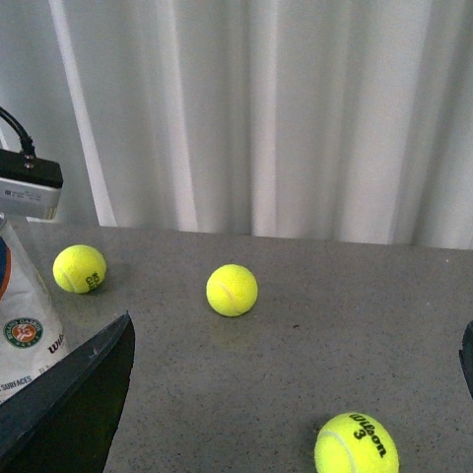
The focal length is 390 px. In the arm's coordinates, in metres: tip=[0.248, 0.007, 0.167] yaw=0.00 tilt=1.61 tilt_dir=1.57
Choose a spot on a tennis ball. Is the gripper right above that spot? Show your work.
Tennis ball: at (354, 443)
Spot straight below the gripper: below the image
Offset right in the image ≈ 0.060 m
Offset up in the image ≈ 0.117 m
Image right, in the arm's axes = (cos(yaw), sin(yaw)) = (cos(0.00), sin(0.00)) = (1.000, 0.000)
Image up, in the arm's axes = (-sin(yaw), cos(yaw)) = (0.000, 1.000)
Move = offset right * image right + offset up * image up = 0.060 * (1.000, 0.000) + 0.117 * (0.000, 1.000) = (0.060, 0.117) m
Target = tip + move = (0.248, 0.007) + (0.060, 0.117) = (0.308, 0.124) m
Distance to move = sqrt(0.060^2 + 0.117^2) = 0.131 m
Lined up (within 0.02 m)? 0.131 >= 0.02, so no
